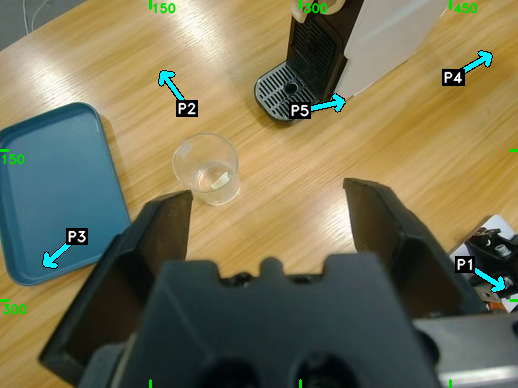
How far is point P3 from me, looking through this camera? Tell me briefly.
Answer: Close to 12.5 inches.
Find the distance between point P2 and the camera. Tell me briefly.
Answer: 14.9 inches from the camera.
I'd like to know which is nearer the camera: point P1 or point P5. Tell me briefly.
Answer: Looks like point P1.
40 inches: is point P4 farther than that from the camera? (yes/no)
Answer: no
